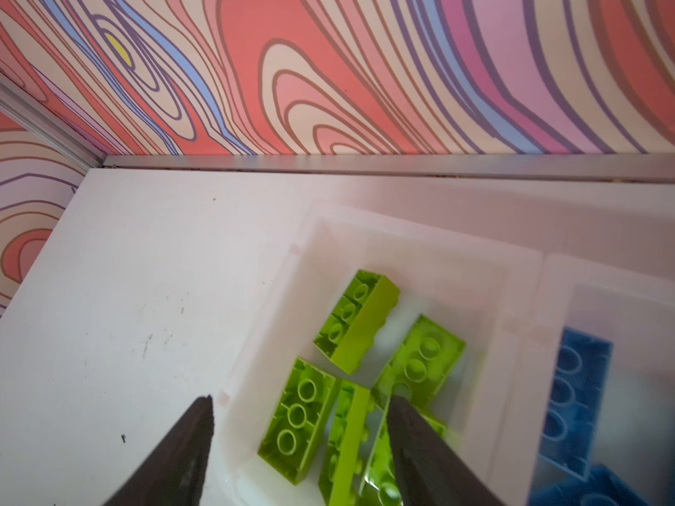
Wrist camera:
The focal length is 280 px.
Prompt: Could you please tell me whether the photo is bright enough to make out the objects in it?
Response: Yes, the photo is bright enough to make out the objects clearly.

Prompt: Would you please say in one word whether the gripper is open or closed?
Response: Open

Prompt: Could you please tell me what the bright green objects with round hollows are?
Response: Toy building bricks

Prompt: Based on this photo, what's the distance between the spot near (390,245) and the point at (86,251) (centimeters)?
Response: 42.5 centimeters

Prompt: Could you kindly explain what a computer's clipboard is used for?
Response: It temporarily holds copied or cut data so that it can be pasted elsewhere.

Prompt: Is the point at (350,295) farther from the camera than the spot near (390,245), or is it the other way around?
Response: the point at (350,295)

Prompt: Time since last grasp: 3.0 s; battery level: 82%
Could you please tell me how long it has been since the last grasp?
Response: It has been 3.0 seconds since the last grasp.

